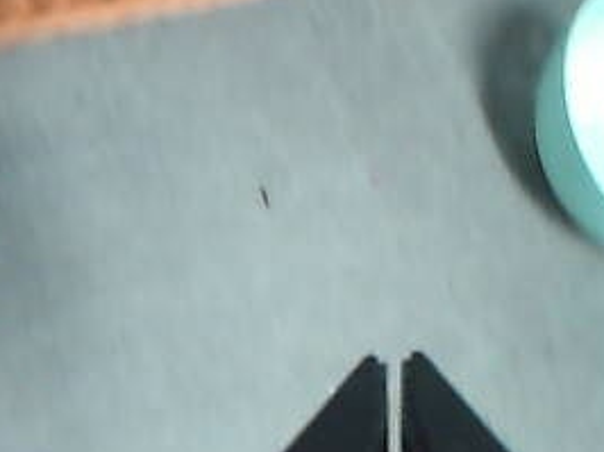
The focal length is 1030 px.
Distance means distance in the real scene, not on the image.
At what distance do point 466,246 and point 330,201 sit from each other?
0.187ft

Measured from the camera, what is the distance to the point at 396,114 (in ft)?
1.288

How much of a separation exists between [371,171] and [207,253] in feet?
0.232

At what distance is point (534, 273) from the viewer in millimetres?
397

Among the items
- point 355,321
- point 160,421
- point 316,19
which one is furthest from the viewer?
point 316,19

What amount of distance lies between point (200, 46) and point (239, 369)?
0.115 metres

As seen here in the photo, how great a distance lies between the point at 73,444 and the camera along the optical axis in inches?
12.69

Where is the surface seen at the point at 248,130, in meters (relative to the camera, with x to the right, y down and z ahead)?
(-0.019, -0.034, 0.368)

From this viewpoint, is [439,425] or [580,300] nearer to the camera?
[439,425]

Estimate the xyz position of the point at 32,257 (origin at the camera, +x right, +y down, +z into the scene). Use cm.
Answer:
(-8.3, 0.9, 33.1)

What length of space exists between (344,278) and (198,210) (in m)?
0.057

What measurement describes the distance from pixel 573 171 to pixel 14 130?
19.7 centimetres

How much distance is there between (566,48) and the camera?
376mm

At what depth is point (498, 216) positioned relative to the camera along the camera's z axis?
0.397 m

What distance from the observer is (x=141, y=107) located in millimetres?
357

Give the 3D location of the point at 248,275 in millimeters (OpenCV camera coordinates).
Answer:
(-18, 17, 355)

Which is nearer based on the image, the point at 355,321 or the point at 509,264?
the point at 355,321

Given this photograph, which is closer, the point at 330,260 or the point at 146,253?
the point at 146,253

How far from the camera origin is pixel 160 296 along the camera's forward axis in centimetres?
34.2

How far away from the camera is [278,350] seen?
0.351m

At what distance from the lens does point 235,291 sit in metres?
0.352

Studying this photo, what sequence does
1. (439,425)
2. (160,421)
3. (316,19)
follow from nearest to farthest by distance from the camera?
(439,425), (160,421), (316,19)

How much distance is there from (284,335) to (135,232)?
0.060m
